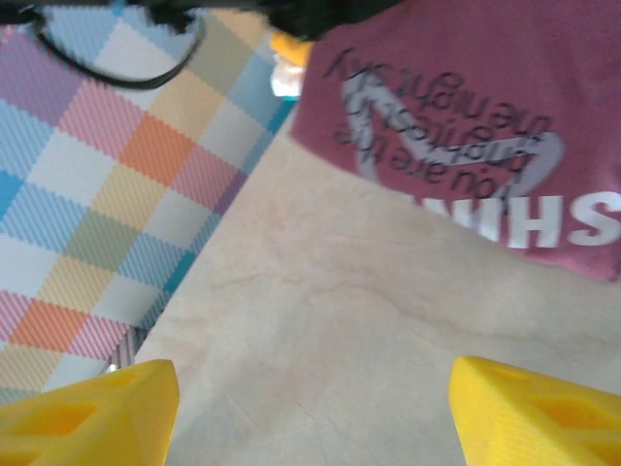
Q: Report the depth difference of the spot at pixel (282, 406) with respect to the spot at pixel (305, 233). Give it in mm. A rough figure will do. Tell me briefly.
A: My estimate is -85 millimeters.
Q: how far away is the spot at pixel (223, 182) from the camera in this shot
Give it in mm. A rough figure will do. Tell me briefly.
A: Approximately 671 millimeters.
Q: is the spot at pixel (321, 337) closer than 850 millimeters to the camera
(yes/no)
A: yes
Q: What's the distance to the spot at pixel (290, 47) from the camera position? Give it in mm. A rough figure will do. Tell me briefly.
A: About 505 millimeters from the camera.
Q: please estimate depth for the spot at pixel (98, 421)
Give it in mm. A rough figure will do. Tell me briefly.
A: Estimated at 64 millimeters.
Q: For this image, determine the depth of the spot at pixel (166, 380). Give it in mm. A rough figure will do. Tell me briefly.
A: 89 millimeters from the camera.
